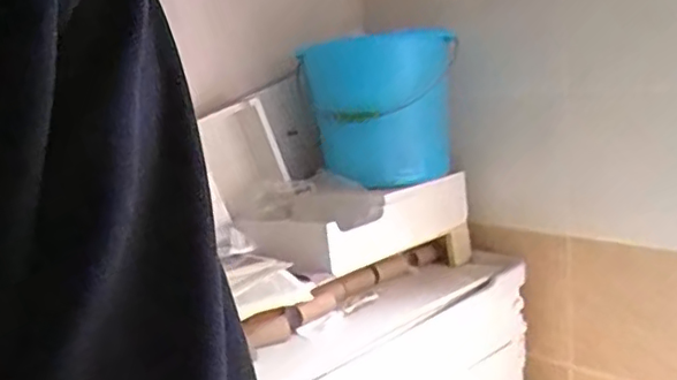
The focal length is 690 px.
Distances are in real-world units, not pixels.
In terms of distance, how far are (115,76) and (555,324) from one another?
149.0 cm

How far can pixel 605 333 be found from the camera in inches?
57.57

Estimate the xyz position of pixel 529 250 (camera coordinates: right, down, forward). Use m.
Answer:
(0.443, 0.141, 1.609)

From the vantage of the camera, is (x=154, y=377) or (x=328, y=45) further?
(x=328, y=45)

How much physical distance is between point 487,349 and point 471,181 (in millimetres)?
498

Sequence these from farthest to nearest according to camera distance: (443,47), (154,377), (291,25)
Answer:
1. (291,25)
2. (443,47)
3. (154,377)

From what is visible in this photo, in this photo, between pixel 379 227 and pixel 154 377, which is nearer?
pixel 154 377

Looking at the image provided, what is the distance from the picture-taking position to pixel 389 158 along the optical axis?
4.655 ft

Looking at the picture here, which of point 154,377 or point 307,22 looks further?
point 307,22

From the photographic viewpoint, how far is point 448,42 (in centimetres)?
138.3

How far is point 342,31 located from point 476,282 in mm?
642

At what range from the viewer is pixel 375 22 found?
1580 millimetres

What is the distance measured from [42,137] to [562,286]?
147.7 cm

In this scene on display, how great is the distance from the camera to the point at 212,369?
0.19 meters

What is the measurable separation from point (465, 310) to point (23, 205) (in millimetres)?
1332

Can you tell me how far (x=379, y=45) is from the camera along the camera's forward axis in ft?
4.76

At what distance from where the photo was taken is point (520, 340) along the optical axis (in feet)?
4.99

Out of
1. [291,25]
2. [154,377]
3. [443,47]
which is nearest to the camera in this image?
[154,377]

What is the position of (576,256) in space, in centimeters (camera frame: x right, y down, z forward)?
(51.1, 14.2, 148.7)

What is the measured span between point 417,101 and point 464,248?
0.35 m

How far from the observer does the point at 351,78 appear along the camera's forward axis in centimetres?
147.9

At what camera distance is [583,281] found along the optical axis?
1.49 meters

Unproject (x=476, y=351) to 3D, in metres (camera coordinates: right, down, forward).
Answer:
(0.285, 0.335, 1.434)
